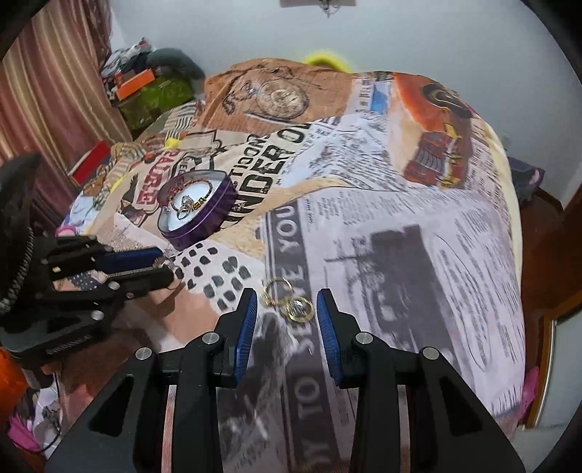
**Question:** Between pixel (228, 231) and pixel (333, 277), what's closest to the camera?
**Answer:** pixel (333, 277)

**Question:** Between pixel (141, 288) and pixel (405, 162), what's closest to the camera?
**Answer:** pixel (141, 288)

**Question:** Between pixel (122, 300) and pixel (159, 410), what's closest to the camera?
**Answer:** pixel (159, 410)

**Question:** How far do you reckon pixel (405, 162) is from pixel (312, 278)?
**Answer:** roughly 24.1cm

**Question:** Tell me the distance between pixel (141, 288) and pixel (159, 410).
**Answer:** roughly 10.1cm

**Question:** Please tell me the depth of pixel (312, 278) as seen from the camera.
**Answer:** roughly 16.4cm

